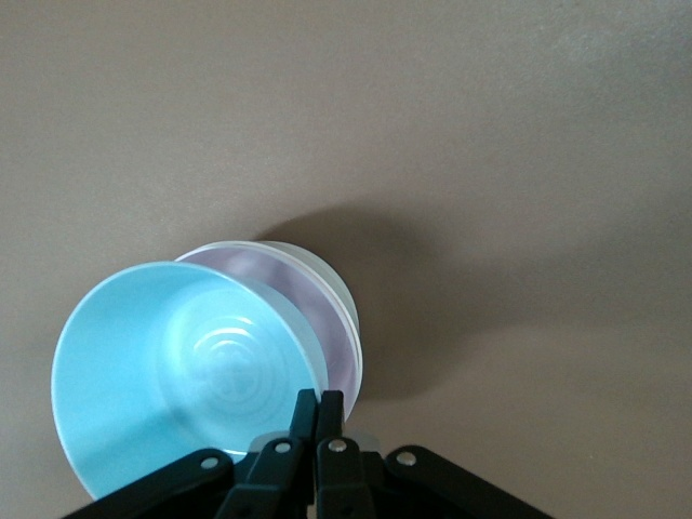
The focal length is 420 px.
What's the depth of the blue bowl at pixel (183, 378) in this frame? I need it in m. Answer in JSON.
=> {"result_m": 0.204}
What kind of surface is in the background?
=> It is a plain, smooth greyish-brown surface.
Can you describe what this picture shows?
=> A black gripper is at the bottom edge by a light blue round container, which overlaps a pale lilac and whitish one on a plain surface with a shadow to the right.
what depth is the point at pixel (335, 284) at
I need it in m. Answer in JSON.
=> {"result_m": 0.220}
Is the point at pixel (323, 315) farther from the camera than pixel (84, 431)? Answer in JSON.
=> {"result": true}
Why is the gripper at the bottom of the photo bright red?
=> It isn't red; it's black.
